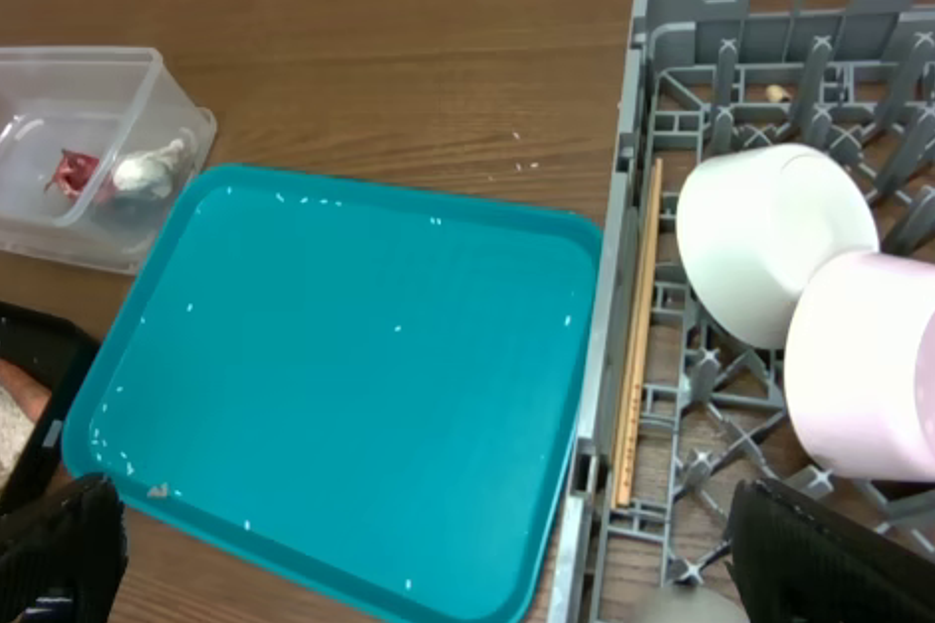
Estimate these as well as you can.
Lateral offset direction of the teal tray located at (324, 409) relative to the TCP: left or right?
Left.
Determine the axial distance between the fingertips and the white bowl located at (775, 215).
237 millimetres.
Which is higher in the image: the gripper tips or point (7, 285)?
Point (7, 285).
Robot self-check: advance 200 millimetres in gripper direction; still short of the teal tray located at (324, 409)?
Yes.
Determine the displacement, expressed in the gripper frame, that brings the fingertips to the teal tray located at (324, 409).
80 millimetres left / 225 millimetres down / 330 millimetres forward.
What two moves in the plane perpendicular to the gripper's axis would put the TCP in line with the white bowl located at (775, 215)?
175 millimetres right / 36 millimetres down.
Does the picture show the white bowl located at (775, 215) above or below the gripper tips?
Above.
